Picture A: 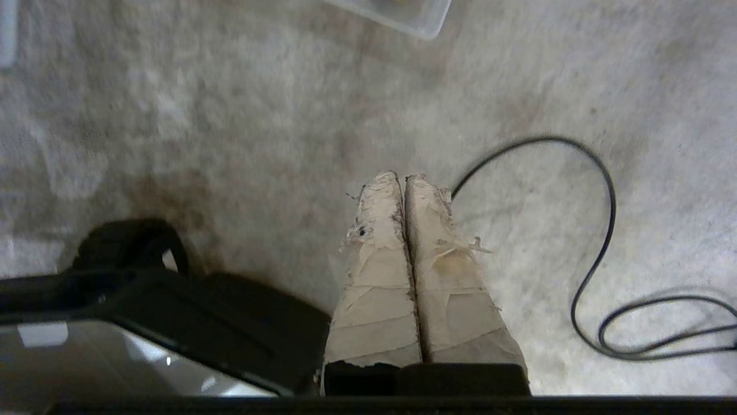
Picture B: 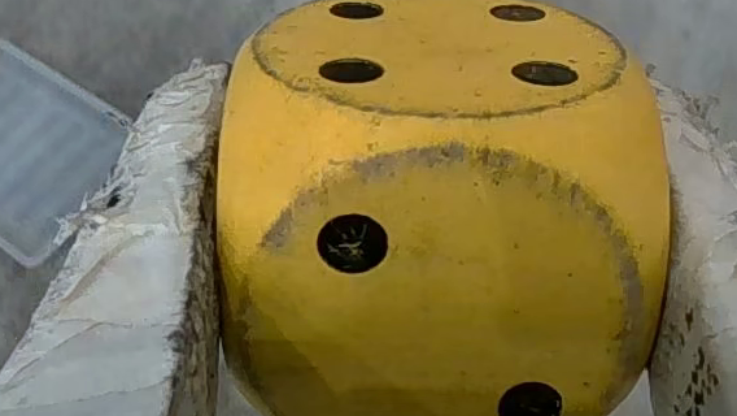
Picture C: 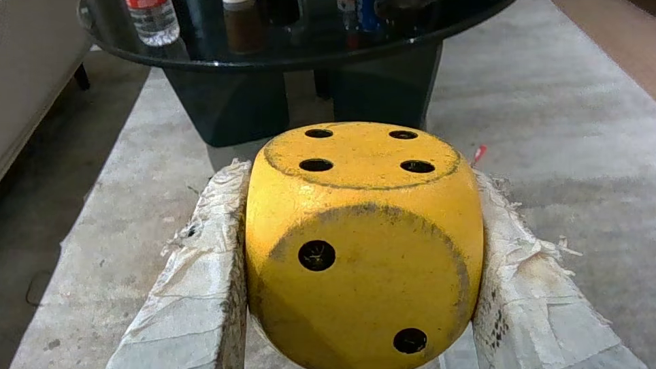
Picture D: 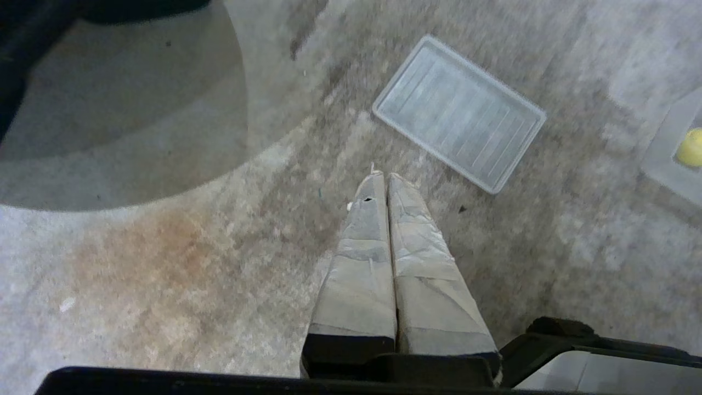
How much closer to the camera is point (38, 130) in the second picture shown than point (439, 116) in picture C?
0.340m

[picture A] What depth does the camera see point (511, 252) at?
roughly 0.505m

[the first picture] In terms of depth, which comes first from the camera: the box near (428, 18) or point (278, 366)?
point (278, 366)

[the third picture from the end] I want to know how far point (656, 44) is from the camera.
roughly 0.892m

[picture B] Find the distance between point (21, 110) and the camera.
roughly 0.907m

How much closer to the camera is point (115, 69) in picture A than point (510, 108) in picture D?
0.199m

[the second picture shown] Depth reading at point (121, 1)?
roughly 0.984m

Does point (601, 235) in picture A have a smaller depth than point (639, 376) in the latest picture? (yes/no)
no

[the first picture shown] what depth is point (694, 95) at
roughly 0.429m

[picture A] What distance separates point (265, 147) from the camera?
roughly 0.470m

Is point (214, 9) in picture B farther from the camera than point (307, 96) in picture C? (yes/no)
no

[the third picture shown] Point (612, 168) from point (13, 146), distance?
roughly 1.407m

